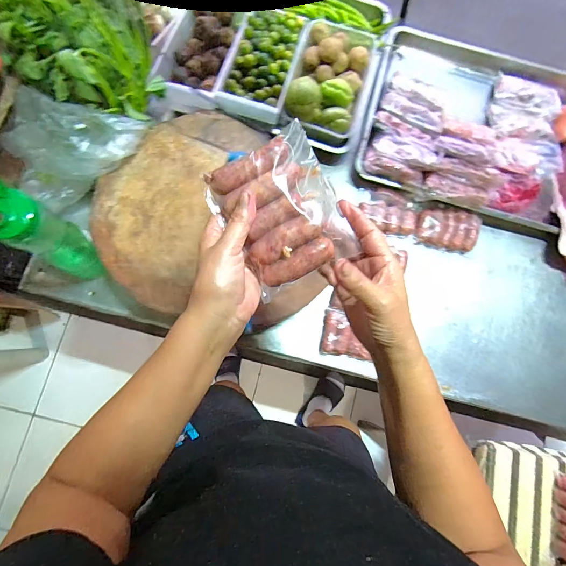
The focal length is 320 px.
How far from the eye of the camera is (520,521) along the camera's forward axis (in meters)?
0.56

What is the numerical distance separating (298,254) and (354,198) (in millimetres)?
459

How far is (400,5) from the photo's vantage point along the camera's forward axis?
171.8 centimetres

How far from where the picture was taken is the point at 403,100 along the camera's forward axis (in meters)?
0.70

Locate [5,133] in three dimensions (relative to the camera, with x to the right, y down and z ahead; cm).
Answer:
(-51.0, -27.4, 59.0)

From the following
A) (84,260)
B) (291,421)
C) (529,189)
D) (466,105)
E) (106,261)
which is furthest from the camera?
(291,421)

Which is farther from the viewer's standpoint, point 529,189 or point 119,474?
point 529,189

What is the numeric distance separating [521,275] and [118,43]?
89.6 centimetres

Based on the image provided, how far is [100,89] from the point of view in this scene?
0.54 metres

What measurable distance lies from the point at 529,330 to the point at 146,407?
76.8 centimetres

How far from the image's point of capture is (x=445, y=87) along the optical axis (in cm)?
80.3

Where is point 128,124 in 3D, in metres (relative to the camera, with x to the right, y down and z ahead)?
(-0.269, -0.277, 0.561)

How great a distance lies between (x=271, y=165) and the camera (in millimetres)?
309

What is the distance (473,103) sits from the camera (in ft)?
2.56

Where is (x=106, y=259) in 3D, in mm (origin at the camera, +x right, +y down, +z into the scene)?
(-313, -41, 569)

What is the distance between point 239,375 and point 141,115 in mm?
941

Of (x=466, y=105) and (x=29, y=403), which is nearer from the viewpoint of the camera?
(x=466, y=105)

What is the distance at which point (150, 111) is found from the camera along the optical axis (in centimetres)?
64.4

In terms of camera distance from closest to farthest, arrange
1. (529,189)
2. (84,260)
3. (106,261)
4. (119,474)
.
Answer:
(119,474), (106,261), (84,260), (529,189)

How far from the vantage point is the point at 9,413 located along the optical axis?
1227 mm

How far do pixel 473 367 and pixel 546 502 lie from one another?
0.25m

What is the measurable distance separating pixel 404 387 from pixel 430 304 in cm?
44.9

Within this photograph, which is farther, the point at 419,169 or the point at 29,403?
the point at 29,403
